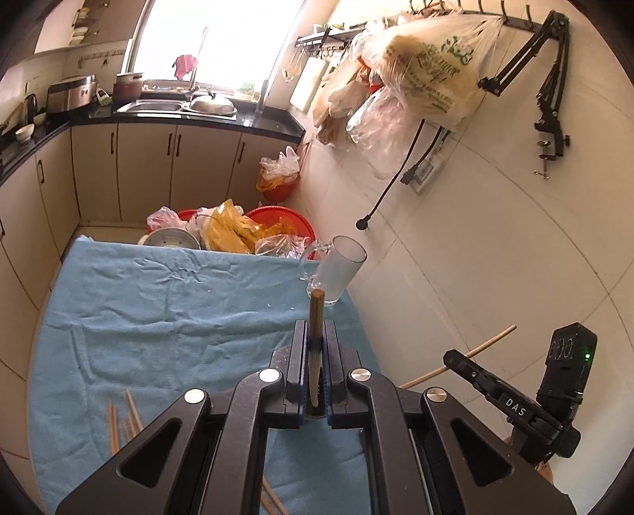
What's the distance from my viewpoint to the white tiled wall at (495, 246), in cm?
37.8 cm.
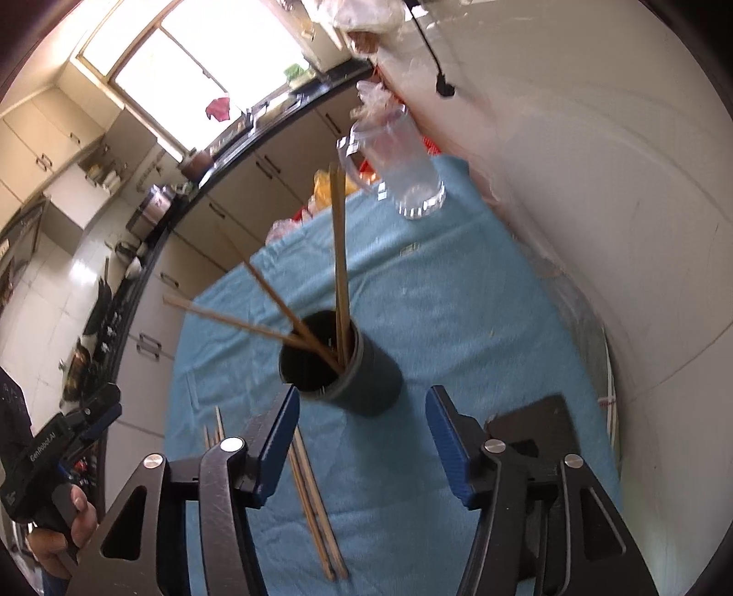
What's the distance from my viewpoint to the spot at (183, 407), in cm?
46.7 cm.
